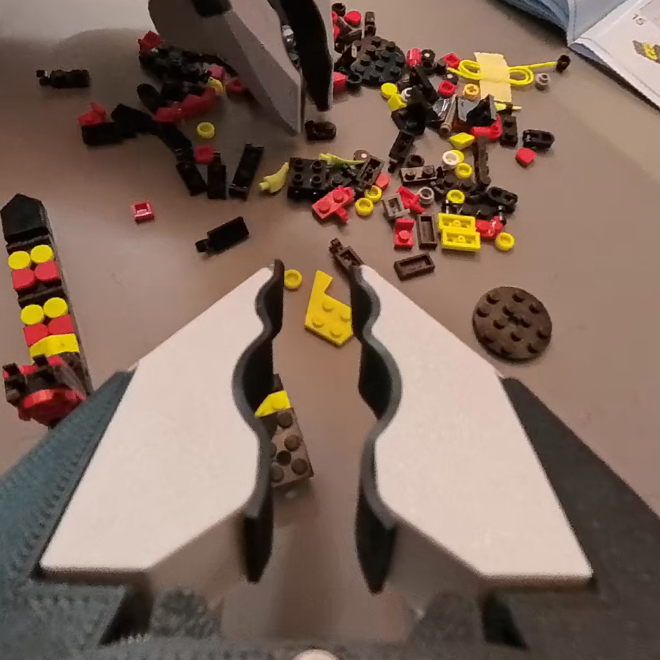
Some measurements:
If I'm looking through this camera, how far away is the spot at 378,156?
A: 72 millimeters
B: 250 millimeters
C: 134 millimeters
B
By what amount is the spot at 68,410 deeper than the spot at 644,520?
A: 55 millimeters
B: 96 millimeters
B
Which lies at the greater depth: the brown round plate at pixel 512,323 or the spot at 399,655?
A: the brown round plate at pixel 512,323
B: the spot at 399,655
A
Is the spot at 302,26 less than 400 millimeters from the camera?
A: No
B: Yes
B
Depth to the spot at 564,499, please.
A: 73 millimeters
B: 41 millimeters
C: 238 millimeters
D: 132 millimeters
A
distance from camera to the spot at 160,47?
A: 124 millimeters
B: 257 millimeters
B
